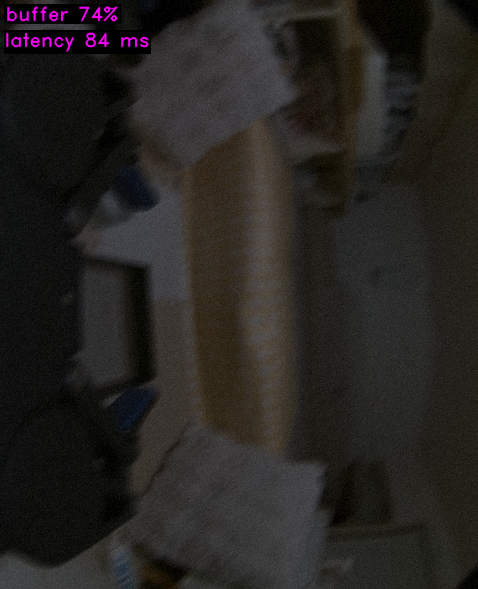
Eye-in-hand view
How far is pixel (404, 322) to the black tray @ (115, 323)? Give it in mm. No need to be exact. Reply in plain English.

They're about 2017 mm apart.

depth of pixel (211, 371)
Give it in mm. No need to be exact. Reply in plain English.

Roughly 681 mm.

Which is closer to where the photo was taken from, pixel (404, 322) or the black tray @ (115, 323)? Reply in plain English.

The nearer one is the black tray @ (115, 323).

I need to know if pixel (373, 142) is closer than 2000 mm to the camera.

Yep.

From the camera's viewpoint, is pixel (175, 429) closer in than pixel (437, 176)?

Yep.

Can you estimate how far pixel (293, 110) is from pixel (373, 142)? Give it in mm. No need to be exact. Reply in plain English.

Looks like 350 mm.

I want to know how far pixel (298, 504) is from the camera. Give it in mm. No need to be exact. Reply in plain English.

Roughly 456 mm.

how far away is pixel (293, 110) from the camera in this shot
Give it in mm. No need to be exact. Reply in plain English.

Depth: 825 mm.

